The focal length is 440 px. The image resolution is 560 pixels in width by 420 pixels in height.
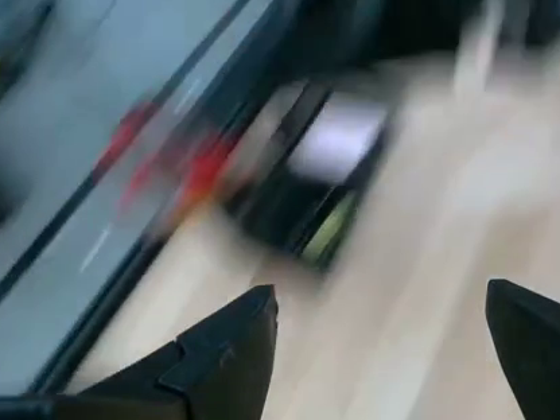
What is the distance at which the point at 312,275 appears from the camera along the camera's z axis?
41.8 centimetres

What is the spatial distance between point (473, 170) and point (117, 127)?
5.825 feet

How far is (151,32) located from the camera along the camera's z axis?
221.2cm

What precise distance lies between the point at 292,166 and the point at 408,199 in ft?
0.399

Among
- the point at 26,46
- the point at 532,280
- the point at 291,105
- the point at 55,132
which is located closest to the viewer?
the point at 532,280

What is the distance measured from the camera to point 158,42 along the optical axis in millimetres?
2162

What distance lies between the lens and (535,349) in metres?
0.077

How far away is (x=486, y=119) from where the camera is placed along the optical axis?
1.463 ft

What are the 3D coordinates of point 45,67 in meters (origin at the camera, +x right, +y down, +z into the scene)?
(-1.132, -0.691, 2.297)

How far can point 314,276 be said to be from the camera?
417mm

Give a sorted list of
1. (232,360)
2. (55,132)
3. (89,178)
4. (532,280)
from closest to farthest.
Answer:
(232,360) → (532,280) → (89,178) → (55,132)

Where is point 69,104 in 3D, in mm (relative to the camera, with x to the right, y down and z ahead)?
(-935, -474, 2103)

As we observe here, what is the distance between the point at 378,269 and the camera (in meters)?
0.401

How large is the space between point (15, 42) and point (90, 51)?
0.441m

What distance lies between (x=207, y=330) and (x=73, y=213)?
1.838 meters

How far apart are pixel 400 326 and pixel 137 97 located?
187.5cm

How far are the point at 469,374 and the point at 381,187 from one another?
198mm

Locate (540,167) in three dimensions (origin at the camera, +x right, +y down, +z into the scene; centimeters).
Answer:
(25.8, -4.2, 40.1)

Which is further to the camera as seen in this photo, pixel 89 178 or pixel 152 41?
pixel 152 41

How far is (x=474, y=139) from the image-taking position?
17.26 inches

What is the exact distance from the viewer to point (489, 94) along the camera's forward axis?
0.460m

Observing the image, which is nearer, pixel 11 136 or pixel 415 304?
pixel 415 304

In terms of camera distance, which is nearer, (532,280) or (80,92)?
(532,280)
